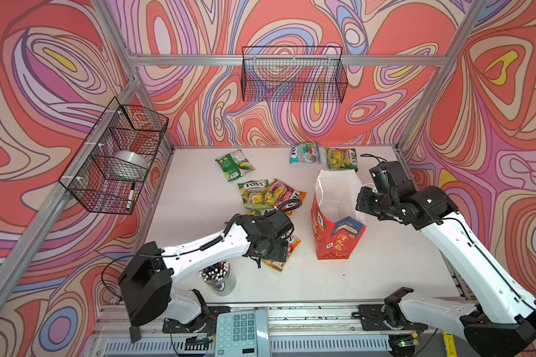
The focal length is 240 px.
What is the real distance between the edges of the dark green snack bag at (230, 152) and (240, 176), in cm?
13.9
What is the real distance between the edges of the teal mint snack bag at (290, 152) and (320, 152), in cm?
15.3
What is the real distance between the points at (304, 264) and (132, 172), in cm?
64.7
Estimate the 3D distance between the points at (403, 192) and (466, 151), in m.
0.517
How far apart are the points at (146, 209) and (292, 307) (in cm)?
72.5
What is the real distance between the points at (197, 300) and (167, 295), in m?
0.285
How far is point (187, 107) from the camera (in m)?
1.102
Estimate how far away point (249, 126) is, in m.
1.192
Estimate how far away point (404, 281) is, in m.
0.829
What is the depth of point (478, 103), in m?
0.797
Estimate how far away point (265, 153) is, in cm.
121.5
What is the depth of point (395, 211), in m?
0.515
